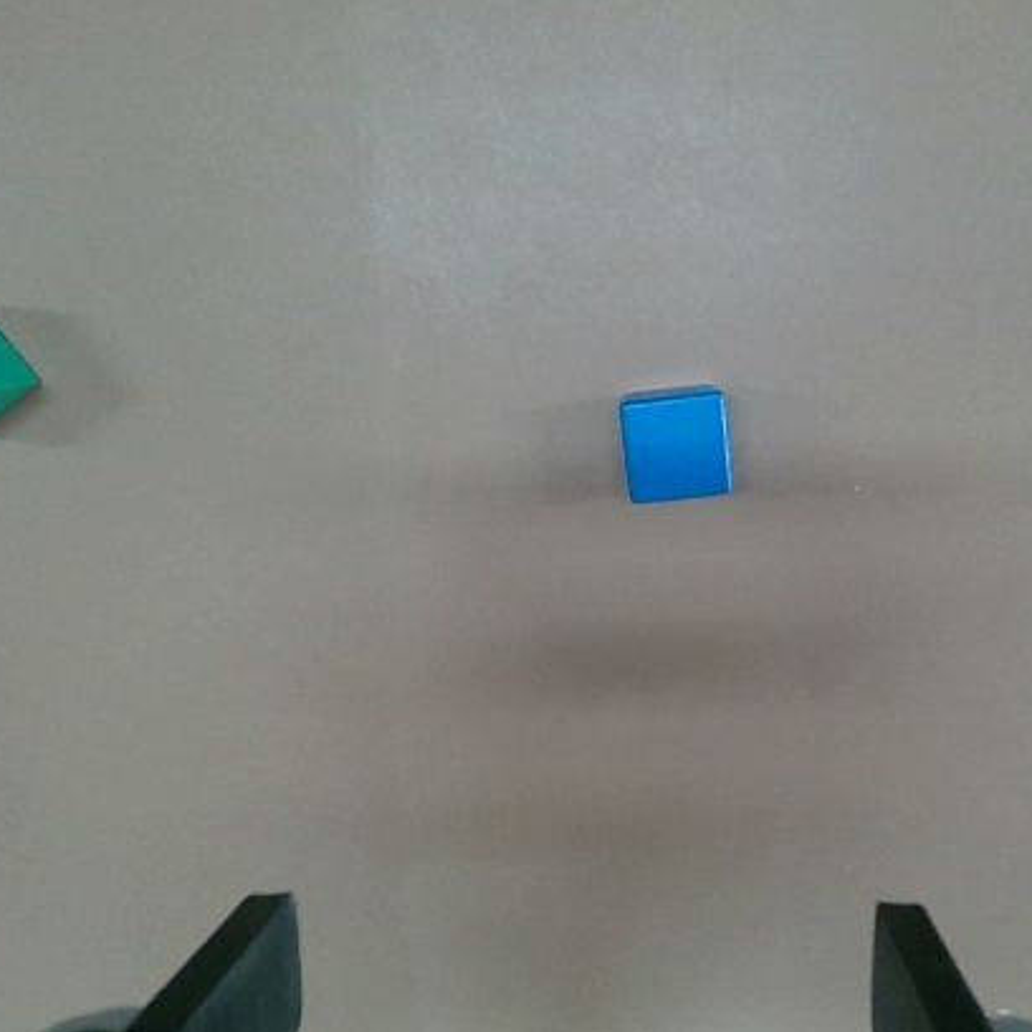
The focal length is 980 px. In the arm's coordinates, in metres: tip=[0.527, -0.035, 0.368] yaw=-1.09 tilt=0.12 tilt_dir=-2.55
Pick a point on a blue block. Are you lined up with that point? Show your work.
Blue block: pixel (679, 446)
Spot straight below the gripper: (621, 516)
Gap right in the image ≈ 0.029 m
Gap up in the image ≈ 0.042 m
Image right, in the arm's axes = (cos(yaw), sin(yaw)) = (cos(-1.09), sin(-1.09)) = (0.462, -0.887)
Image up, in the arm's axes = (-sin(yaw), cos(yaw)) = (0.887, 0.462)
Move = gap right × image right + gap up × image up = 0.029 × (0.462, -0.887) + 0.042 × (0.887, 0.462) = (0.051, -0.006) m
Target = tip + move = (0.527, -0.035) + (0.051, -0.006) = (0.578, -0.041) m
Length of the move = √(0.051² + (-0.006)²) = 0.051 m
Lined up (within 0.02 m)? 0.051 ≥ 0.02, so no
